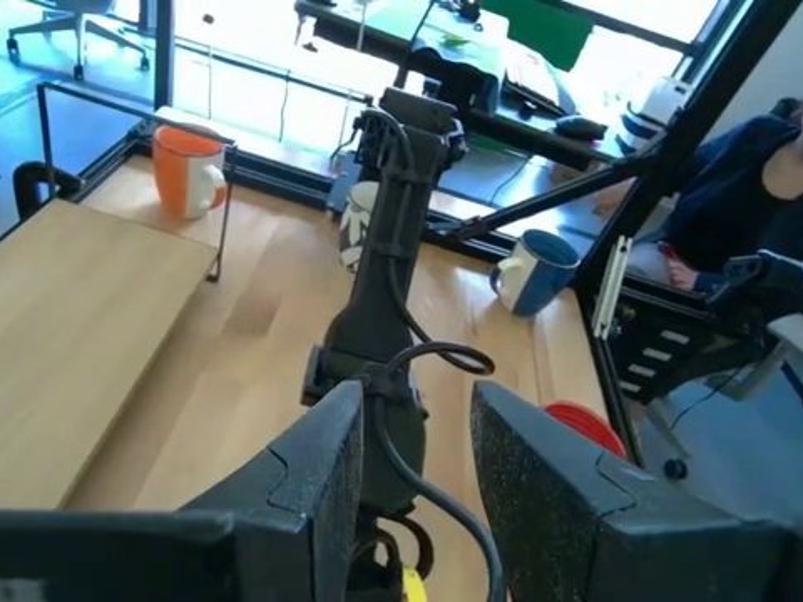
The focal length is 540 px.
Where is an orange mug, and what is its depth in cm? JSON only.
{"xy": [186, 153], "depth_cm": 65.3}
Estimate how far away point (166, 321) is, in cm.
52.4
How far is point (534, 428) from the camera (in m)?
0.08
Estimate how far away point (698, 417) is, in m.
2.06
